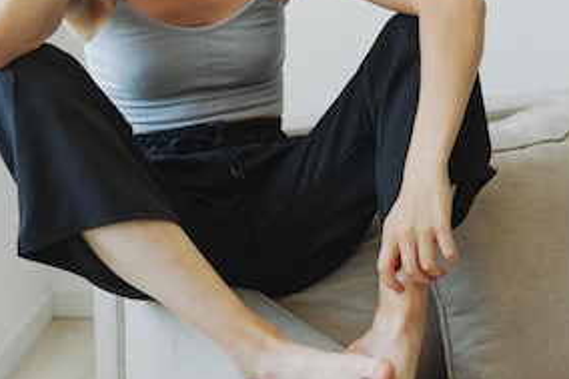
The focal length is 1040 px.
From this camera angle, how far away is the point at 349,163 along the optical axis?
157 centimetres

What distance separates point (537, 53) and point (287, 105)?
2.27 ft

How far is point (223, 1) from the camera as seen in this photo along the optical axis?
1654 millimetres

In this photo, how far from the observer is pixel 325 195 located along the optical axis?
62.7 inches

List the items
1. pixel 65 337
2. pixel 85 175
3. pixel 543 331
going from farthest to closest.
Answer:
pixel 65 337 > pixel 543 331 > pixel 85 175

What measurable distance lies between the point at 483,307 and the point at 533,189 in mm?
223

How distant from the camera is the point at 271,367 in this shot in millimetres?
1317

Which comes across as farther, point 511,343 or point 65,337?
point 65,337

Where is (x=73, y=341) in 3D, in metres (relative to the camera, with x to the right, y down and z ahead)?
(-0.55, 0.40, 2.85)

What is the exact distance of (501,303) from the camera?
1.57 meters

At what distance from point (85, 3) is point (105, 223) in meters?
0.40

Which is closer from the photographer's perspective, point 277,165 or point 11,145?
point 11,145

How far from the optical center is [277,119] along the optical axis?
1.78 m

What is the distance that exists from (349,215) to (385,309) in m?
0.21

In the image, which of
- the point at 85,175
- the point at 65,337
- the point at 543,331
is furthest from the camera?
the point at 65,337

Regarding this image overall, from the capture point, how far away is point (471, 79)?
1.46m

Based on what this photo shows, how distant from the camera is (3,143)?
1.40 metres

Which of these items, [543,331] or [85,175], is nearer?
[85,175]

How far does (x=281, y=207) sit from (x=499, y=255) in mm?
344

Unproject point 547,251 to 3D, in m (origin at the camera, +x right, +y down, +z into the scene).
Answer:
(0.42, 0.10, 1.62)

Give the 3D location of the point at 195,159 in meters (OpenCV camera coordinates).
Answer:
(-0.14, -0.05, 1.63)

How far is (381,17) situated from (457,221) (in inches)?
50.6

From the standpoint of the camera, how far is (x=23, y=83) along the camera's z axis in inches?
53.3
